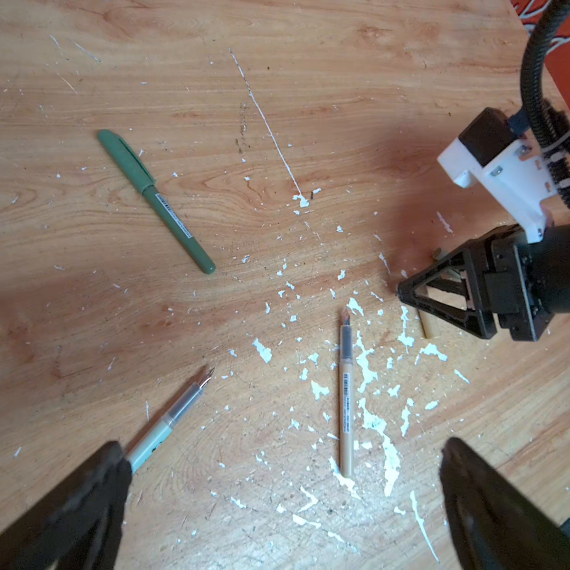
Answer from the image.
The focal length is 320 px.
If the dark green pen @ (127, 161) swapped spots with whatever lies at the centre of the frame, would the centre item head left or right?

left

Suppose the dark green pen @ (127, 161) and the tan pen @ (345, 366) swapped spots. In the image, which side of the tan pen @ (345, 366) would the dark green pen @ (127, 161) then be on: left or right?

right

